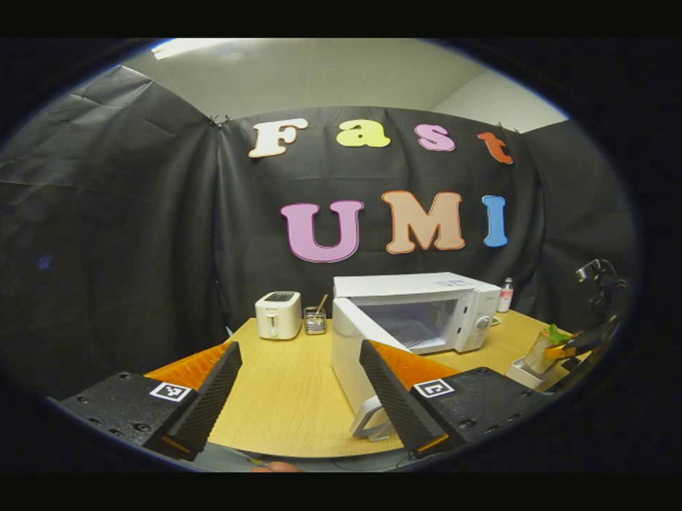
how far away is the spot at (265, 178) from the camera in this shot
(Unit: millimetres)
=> Looks like 813 mm.
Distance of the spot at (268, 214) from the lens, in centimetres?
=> Its depth is about 82.6 cm.
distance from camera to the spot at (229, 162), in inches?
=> Approximately 31.2 in.
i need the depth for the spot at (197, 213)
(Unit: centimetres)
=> I'd estimate 72.8 cm.
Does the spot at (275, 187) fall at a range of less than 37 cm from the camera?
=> no
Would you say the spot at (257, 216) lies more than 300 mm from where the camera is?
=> yes
